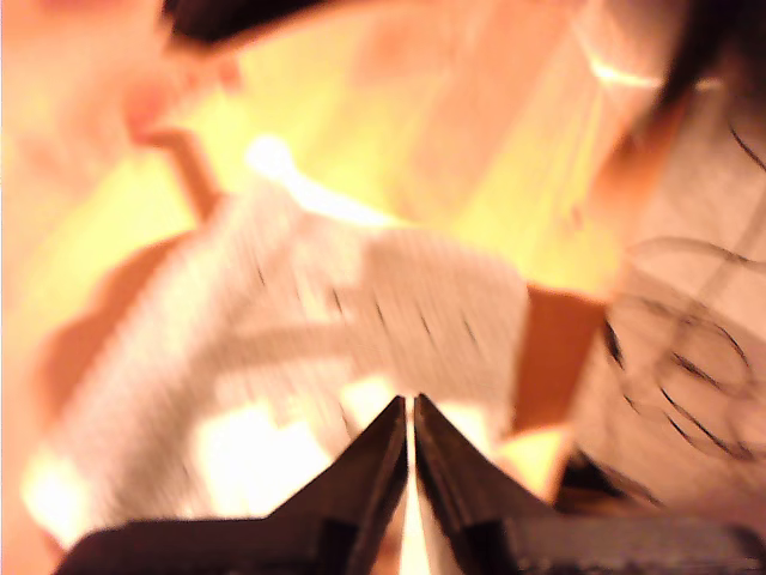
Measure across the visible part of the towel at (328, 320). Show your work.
Physical span ~ 20.5 cm
Endpoints: (78, 388), (515, 271)
Apparent span = sqrt((515 - 78)**2 + (388 - 271)**2) = 452 px
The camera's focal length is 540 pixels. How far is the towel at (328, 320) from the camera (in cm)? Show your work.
Distance from the camera = focal length * physical span / apparent span = 540 * 20.5 / 452 = 24.5 cm
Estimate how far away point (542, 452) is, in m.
0.241
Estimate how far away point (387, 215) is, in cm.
28.3
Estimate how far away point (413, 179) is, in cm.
29.3
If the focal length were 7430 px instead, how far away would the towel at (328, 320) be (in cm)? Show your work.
Distance from the camera = focal length * physical span / apparent span = 7430 * 20.5 / 452 = 337.0 cm
